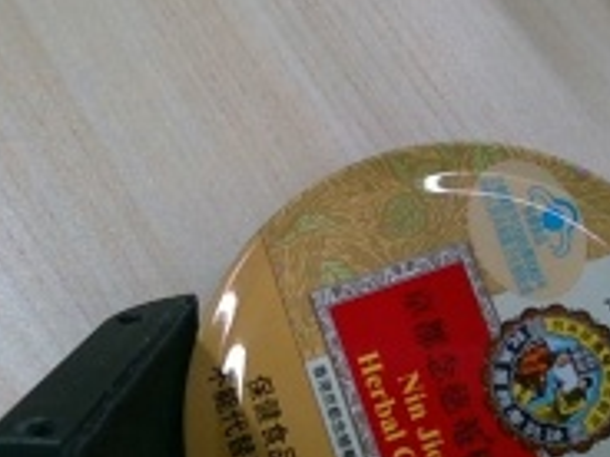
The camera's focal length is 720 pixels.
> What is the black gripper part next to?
The black gripper part is next to a round gold tin with a red label.
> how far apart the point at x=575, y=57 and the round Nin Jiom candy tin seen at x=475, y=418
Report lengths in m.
0.08 m.
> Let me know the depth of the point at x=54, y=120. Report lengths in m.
0.13 m.
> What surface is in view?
A pale, light wood-grain surface.
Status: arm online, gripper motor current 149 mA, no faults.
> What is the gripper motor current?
The gripper motor current is 149 mA.
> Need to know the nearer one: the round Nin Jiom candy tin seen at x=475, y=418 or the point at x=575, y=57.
The round Nin Jiom candy tin seen at x=475, y=418.
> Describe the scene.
A round, shiny gold tin with a red label and Chinese and English text sits on a pale wood-grain surface, partly cut off by the photo's edge. A black gripper part is visible at the lower left, beside the tin. The photo is slightly blurry.
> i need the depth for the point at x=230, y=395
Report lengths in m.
0.08 m.
